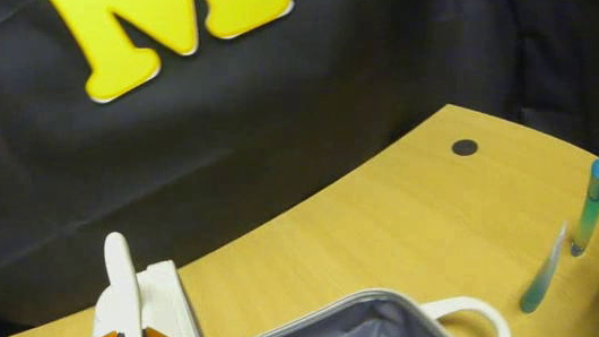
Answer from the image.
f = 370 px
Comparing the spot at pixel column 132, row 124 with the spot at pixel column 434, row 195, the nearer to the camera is the spot at pixel column 132, row 124.
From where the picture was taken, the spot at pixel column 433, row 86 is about 77.9 centimetres away.
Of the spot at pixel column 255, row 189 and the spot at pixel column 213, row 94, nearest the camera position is the spot at pixel column 213, row 94.
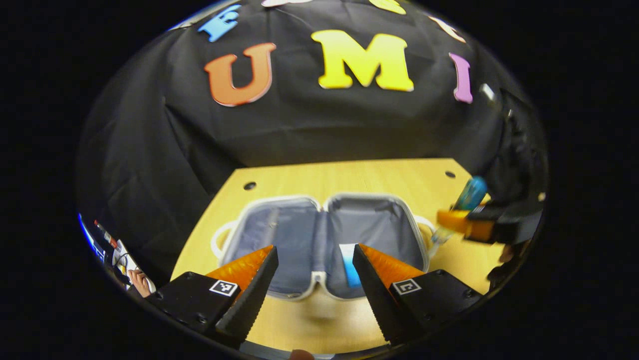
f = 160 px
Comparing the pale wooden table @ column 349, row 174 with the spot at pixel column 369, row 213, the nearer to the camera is the spot at pixel column 369, row 213.
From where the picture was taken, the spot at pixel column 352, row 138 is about 57.5 centimetres away.
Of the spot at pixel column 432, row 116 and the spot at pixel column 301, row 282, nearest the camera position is the spot at pixel column 301, row 282.
